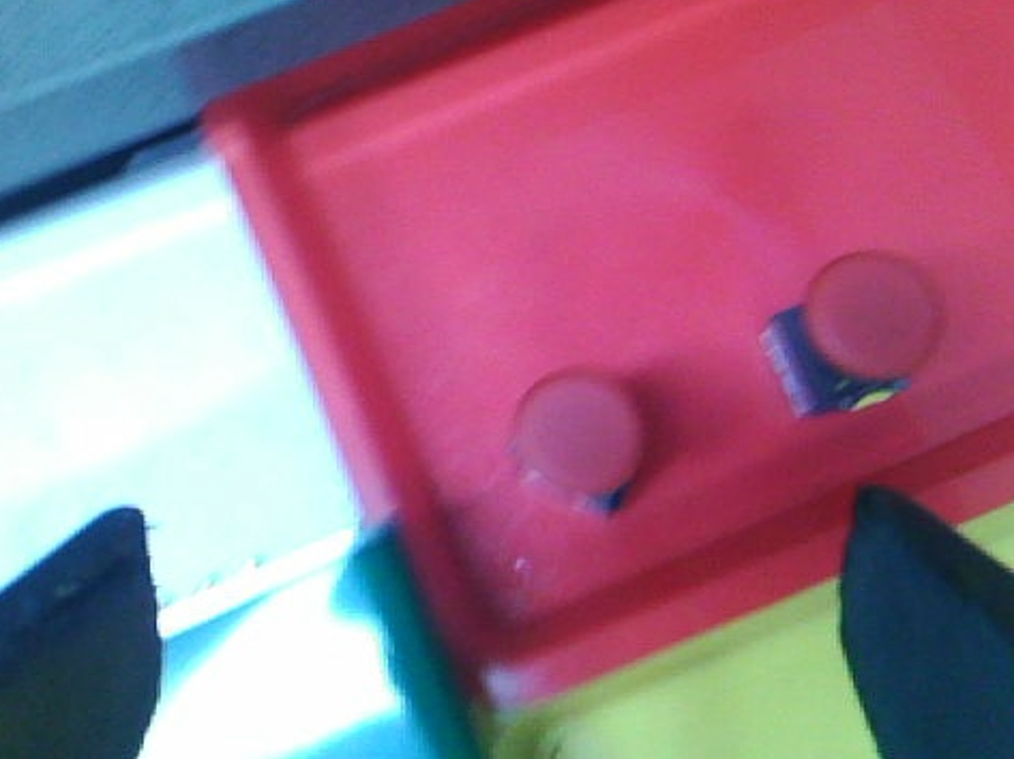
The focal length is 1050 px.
Of two statements, 'the red button at (873, 309) is left of the centre' and 'the red button at (873, 309) is right of the centre', which is false, the first or the second?
Answer: The first
To centre the red button at (873, 309), which direction would be counterproductive to pan, left or right?
Answer: Left
Moving the yellow plastic tray at (736, 727) away from the photo's centre by pulling: which side is the puller on, right or left?
Answer: Right
